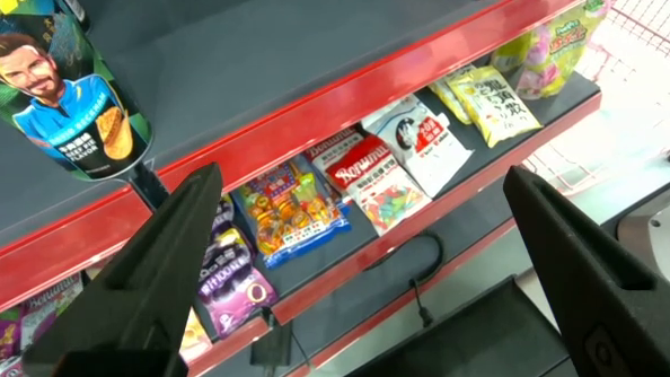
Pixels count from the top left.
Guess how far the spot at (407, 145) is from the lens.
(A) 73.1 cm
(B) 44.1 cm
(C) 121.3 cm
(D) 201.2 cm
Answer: A
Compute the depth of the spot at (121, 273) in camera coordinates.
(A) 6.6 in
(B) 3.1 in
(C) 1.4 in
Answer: B
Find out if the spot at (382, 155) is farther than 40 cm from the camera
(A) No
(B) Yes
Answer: B
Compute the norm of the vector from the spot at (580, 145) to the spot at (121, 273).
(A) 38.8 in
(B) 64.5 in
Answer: B
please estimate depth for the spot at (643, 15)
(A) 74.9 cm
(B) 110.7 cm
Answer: A
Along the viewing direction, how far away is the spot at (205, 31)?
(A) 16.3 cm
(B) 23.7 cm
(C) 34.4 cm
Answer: C
